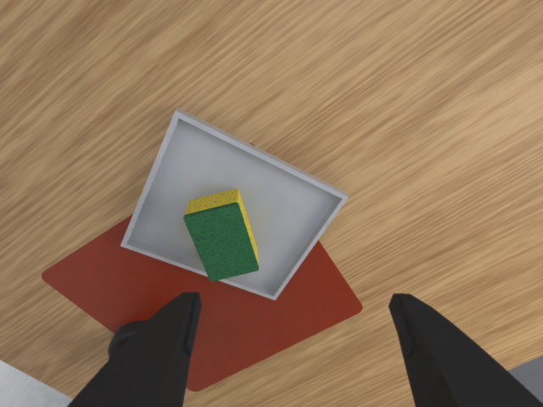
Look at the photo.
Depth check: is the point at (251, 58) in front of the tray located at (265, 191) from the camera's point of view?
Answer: yep
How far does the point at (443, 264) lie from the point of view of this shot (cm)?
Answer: 42.0cm
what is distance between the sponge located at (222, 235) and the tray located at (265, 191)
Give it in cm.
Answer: 6.8cm
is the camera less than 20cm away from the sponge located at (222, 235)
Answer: nope
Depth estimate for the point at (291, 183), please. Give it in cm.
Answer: 34.2cm
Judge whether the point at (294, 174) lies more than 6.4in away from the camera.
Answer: yep
